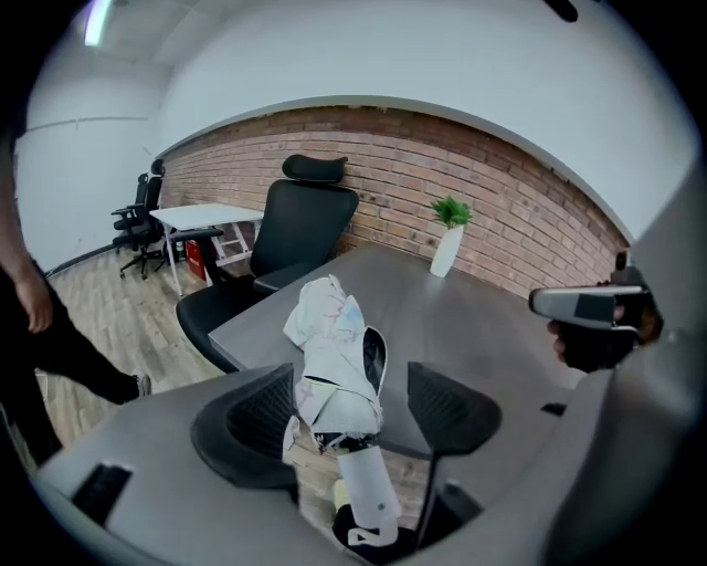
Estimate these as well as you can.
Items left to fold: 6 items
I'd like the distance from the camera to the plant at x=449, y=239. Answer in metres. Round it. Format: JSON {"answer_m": 0.54}
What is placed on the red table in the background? The table in the background is white rather than red, and its top appears to be clear.
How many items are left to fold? There are 6 items left to fold.
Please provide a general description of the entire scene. The photo shows an office with a grey desk set against a brick wall, on which a bundle of pale fabric and a green plant in a white vase are visible. Black office chairs and a white table stand further back on a wood-look floor. A person in dark trousers is partly visible on the left, and black gripper fingers appear in the foreground.
